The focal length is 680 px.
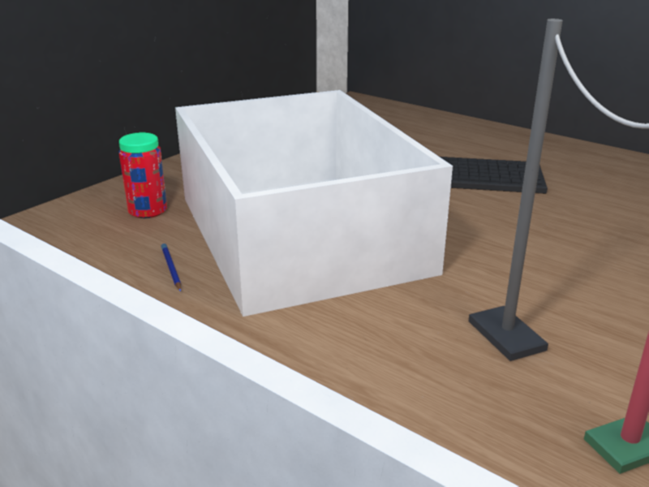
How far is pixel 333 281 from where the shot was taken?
0.932m

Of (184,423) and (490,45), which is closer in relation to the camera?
(184,423)

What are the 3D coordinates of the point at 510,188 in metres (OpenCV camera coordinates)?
(0.343, -0.101, 1.259)

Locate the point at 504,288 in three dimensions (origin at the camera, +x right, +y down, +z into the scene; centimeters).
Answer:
(25.4, 6.4, 96.6)

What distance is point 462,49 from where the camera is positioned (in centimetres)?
161.0

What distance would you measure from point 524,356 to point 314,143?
605mm

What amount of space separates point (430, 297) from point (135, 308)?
0.580m

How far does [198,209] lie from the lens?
1.107 m

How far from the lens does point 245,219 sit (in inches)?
33.12

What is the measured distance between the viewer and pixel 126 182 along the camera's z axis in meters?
1.136

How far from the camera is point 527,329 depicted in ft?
2.795

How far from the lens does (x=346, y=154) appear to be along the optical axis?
1240mm

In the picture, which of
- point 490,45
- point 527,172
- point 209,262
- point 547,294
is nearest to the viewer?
point 527,172

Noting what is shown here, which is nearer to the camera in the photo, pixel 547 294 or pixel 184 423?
pixel 184 423

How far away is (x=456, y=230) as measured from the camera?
3.688ft

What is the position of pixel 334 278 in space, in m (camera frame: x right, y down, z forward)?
(0.014, 0.048, 0.931)

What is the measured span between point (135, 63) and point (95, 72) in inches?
3.88

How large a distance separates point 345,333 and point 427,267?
0.182 meters

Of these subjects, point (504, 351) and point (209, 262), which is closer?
point (504, 351)

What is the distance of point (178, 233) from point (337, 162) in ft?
1.133

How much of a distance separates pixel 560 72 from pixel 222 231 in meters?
0.925

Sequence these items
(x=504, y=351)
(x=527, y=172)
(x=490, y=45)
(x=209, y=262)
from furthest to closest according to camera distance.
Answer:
(x=490, y=45)
(x=209, y=262)
(x=504, y=351)
(x=527, y=172)

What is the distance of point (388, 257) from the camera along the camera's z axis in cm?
94.9
